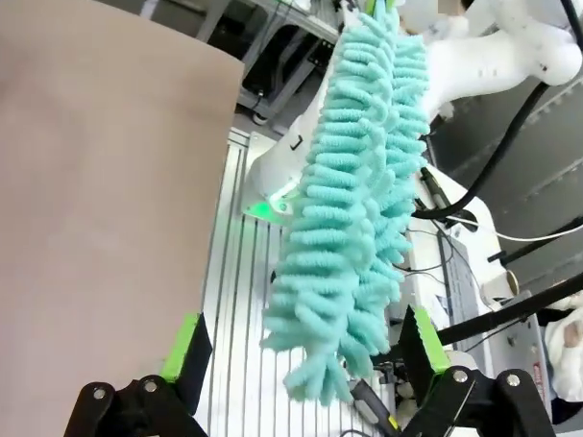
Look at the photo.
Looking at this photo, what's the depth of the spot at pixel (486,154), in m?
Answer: Depth: 2.330 m.
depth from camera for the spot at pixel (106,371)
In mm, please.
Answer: Somewhere near 322 mm.
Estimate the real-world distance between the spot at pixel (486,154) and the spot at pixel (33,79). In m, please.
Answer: About 2.707 m, straight-line.
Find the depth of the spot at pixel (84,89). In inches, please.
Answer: Estimated at 19.8 in.
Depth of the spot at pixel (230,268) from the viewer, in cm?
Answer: The camera is 65.1 cm from the spot at pixel (230,268).
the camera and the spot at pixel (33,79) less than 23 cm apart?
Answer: No
